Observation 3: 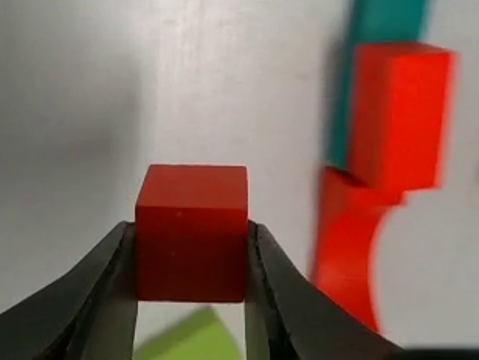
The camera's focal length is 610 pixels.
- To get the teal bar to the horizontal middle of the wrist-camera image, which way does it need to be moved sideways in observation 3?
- Left.
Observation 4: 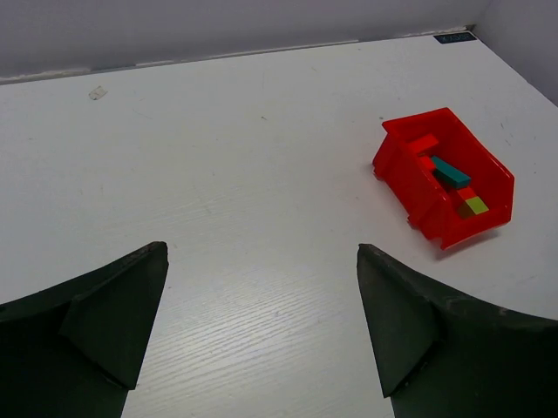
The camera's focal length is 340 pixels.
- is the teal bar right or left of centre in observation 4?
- Right.
